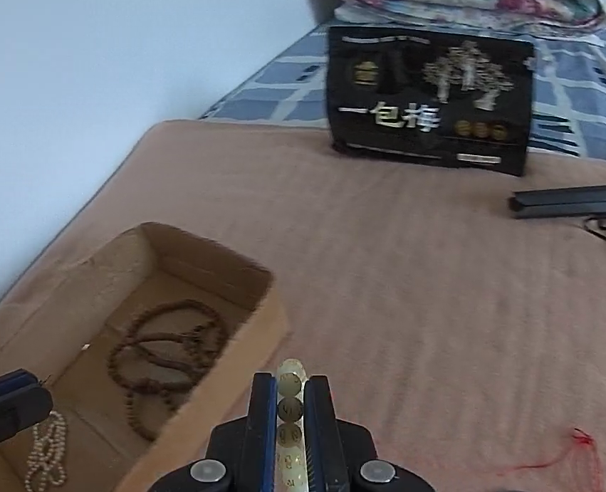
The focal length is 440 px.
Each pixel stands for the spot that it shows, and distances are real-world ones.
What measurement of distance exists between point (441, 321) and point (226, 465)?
0.953 feet

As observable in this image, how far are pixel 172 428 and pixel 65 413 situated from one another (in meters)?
0.143

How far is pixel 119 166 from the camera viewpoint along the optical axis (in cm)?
60.3

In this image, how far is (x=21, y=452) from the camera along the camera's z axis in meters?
0.281

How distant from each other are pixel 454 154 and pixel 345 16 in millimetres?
753

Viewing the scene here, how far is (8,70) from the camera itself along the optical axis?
40.5 cm

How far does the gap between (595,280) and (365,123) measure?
0.980 feet

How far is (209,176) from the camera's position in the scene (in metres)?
0.540

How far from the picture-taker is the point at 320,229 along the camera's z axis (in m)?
0.436

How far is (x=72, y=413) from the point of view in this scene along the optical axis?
30.9 cm

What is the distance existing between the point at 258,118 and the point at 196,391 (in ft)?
1.693

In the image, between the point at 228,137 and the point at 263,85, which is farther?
the point at 263,85

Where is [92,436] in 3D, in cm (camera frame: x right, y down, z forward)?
(-16.5, 14.8, 29.1)

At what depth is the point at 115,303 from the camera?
0.384 metres

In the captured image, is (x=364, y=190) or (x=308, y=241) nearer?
(x=308, y=241)

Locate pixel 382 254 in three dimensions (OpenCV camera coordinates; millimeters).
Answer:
(73, 8, 399)

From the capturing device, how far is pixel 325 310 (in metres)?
0.362

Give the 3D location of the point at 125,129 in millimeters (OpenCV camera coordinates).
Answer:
(-262, -177, 600)

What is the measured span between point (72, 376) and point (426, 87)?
46.3 centimetres

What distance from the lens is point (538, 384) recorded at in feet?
0.912

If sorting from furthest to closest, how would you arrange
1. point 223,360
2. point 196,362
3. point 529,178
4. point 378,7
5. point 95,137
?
point 378,7, point 95,137, point 529,178, point 196,362, point 223,360

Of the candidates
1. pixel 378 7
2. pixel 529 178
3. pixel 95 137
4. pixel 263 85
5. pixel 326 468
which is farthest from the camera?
pixel 378 7

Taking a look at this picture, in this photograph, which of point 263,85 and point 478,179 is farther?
point 263,85
